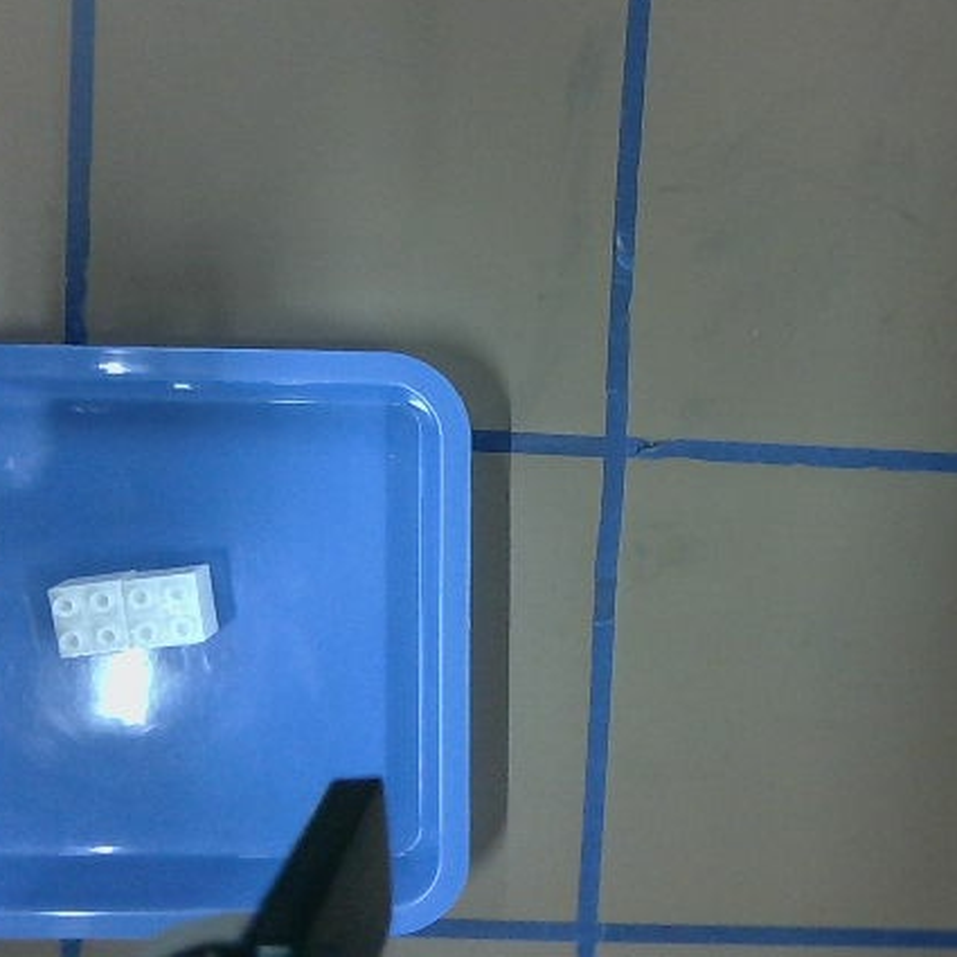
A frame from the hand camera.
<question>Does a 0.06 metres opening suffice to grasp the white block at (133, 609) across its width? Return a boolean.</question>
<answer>true</answer>
